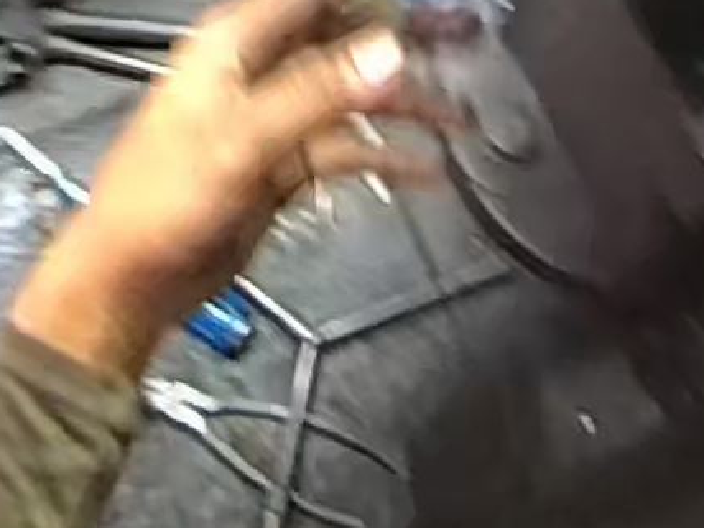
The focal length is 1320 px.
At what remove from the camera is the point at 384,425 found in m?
0.743

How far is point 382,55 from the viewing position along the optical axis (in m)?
0.418

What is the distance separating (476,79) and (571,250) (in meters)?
0.111

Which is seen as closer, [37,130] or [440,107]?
[440,107]

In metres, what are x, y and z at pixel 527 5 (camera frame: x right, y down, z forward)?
(0.098, -0.145, 0.739)

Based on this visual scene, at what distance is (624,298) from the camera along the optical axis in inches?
28.33

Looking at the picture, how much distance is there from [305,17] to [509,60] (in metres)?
0.316

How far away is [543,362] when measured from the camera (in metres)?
0.763

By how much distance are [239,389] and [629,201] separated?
23.9 centimetres

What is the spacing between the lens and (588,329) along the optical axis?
2.462ft

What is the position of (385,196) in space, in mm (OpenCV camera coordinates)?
(20, -40, 772)

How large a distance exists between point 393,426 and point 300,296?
90 mm

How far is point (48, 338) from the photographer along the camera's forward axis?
0.441m

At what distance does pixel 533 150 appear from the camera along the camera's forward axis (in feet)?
2.429

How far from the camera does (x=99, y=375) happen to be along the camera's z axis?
1.477 ft

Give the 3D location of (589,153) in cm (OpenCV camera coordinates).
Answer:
(12.8, -6.0, 72.1)

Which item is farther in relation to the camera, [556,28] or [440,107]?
[556,28]

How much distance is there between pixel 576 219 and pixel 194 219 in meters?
0.358

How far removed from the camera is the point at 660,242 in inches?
26.90

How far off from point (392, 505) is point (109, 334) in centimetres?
31.7

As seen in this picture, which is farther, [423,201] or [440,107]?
[423,201]
